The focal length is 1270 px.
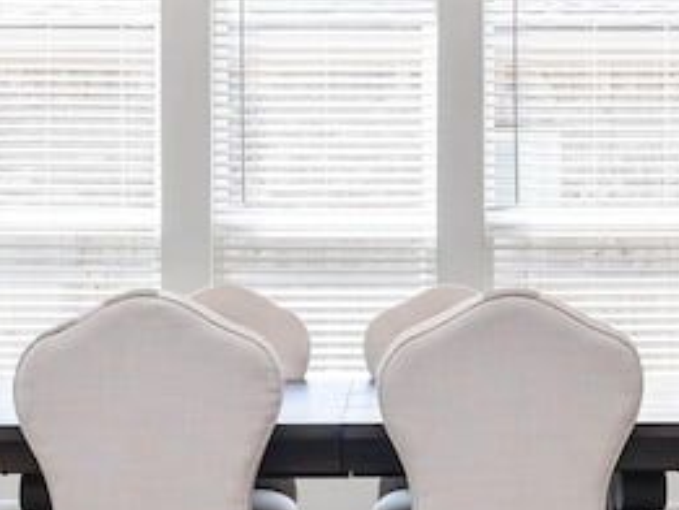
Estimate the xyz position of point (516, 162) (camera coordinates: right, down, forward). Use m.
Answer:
(0.69, -0.36, 4.92)

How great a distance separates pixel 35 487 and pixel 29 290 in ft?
7.54

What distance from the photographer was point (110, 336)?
7.78 feet

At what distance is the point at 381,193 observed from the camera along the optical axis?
4916 mm

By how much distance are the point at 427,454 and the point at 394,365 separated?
0.61 ft

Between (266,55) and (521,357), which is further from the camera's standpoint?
(266,55)

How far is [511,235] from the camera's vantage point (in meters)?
4.90

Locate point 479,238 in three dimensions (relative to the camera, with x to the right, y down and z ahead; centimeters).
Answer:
(54, -6, 490)

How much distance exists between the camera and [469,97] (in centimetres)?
490

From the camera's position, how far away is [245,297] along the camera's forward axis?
3.94m

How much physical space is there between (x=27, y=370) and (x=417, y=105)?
2807mm

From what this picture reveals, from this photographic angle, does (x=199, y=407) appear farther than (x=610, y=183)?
No

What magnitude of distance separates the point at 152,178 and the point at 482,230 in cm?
129

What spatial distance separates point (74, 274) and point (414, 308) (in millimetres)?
1694

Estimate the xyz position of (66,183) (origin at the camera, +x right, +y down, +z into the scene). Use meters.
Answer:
(-1.05, -0.27, 4.98)

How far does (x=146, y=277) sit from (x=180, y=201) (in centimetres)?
32

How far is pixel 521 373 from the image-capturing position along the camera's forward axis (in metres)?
2.36

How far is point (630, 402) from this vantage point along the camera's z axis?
2.38 metres

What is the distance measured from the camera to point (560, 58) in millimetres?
4908

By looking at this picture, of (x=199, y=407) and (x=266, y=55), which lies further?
(x=266, y=55)

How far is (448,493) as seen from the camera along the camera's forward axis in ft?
7.91
